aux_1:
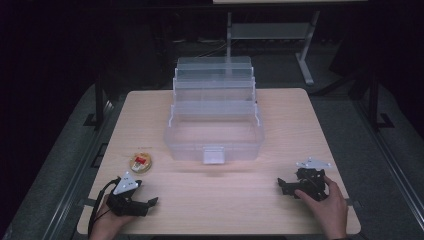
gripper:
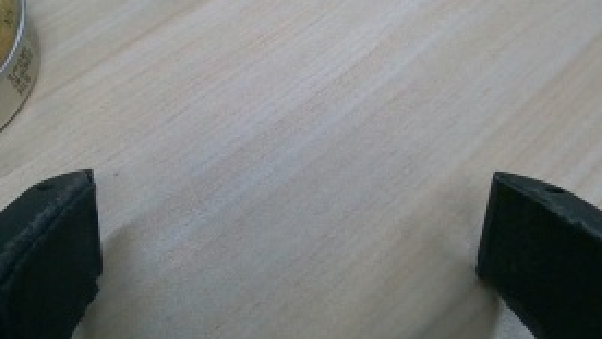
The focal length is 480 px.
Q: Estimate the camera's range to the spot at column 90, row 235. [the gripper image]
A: Its depth is about 8.2 centimeters.
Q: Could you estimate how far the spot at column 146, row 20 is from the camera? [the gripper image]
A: It's about 13.3 centimeters away.
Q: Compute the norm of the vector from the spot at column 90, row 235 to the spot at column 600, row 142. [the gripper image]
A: About 12.5 centimeters.
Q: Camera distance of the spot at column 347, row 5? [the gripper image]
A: Approximately 14.3 centimeters.
